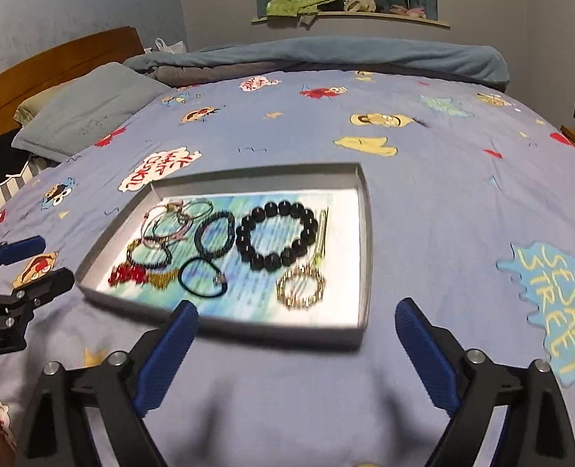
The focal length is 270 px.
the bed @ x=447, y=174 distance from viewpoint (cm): 29.9
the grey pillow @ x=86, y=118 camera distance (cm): 67.6
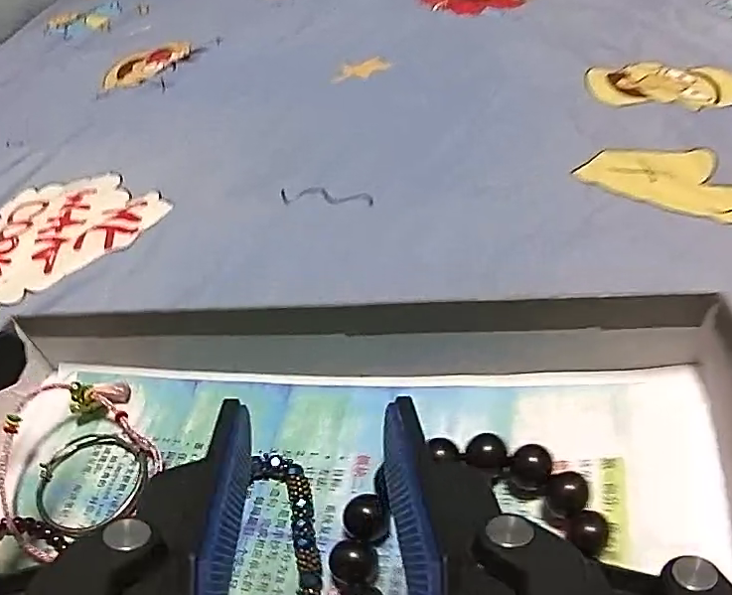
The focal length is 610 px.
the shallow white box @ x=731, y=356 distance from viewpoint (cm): 17.0
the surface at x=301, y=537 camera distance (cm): 18.3
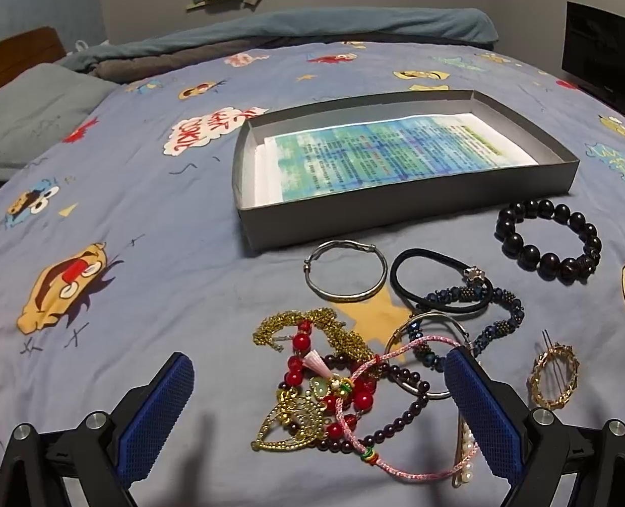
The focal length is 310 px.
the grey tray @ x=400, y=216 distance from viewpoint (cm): 20.5
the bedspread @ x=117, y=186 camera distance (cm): 31.1
